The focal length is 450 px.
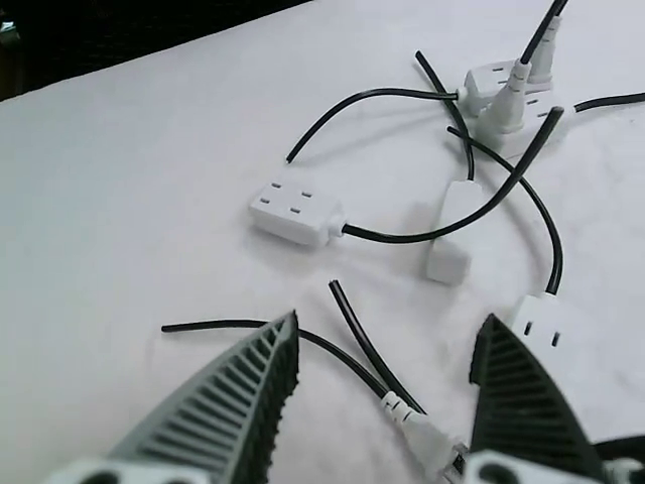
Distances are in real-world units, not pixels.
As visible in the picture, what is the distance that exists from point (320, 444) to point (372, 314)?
68mm

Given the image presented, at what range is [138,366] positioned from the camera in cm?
24.1

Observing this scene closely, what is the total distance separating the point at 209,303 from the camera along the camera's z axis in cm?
25.6

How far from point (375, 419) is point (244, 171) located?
17.7cm

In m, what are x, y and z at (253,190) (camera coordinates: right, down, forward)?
(-0.045, -0.034, 0.295)

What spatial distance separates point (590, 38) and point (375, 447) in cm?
32.0

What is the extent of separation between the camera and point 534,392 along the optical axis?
94mm

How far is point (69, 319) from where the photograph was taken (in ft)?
0.861

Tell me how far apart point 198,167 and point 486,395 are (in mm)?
261

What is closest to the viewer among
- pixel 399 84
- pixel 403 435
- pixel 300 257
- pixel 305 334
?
pixel 403 435

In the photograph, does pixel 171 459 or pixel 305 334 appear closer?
pixel 171 459

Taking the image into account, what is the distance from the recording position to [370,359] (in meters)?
0.220

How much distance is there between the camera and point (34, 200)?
31.7cm

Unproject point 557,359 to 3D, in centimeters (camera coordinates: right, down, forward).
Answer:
(11.0, 5.5, 21.4)

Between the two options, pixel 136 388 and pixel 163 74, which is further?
pixel 163 74

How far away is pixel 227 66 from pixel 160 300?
205 mm

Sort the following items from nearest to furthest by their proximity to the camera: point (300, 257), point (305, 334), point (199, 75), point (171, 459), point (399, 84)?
point (171, 459) < point (305, 334) < point (300, 257) < point (399, 84) < point (199, 75)

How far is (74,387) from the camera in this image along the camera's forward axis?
240mm

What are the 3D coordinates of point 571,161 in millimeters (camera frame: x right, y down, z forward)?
(149, -48, 274)

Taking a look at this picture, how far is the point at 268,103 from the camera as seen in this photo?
0.337 metres

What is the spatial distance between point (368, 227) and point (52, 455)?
0.200 meters

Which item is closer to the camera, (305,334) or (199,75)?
(305,334)

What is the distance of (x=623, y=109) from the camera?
0.291 m
